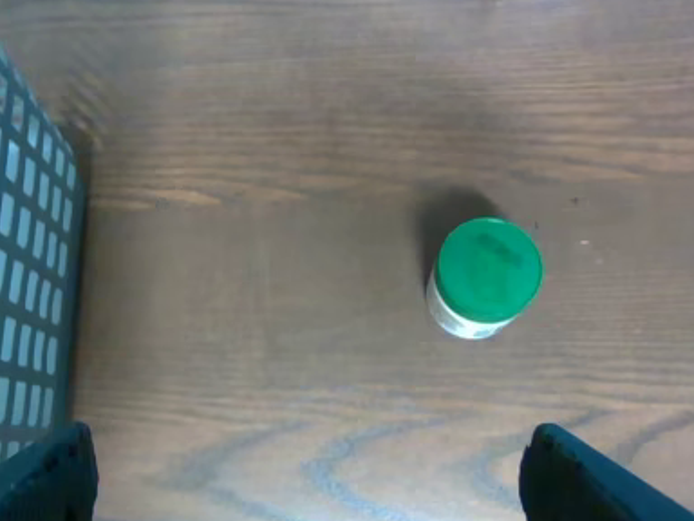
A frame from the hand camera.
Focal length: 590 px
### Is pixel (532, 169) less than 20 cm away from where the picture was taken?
no

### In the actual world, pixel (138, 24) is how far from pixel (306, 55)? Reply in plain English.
Straight-line distance, pixel (138, 24) to pixel (306, 55): 16.9 cm.

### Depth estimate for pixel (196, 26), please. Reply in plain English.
The distance between the camera and pixel (196, 26) comes out to 54.2 cm.

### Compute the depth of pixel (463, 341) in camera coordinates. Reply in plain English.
The camera sees pixel (463, 341) at a depth of 45.2 cm.

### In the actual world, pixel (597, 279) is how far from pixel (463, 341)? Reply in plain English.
The direct distance between pixel (597, 279) and pixel (463, 341) works out to 11.4 cm.

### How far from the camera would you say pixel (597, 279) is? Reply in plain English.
The estimated depth of pixel (597, 279) from the camera is 46.3 cm.

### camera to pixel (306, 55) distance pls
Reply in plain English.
Along the camera's viewing axis, pixel (306, 55) is 52.8 cm out.

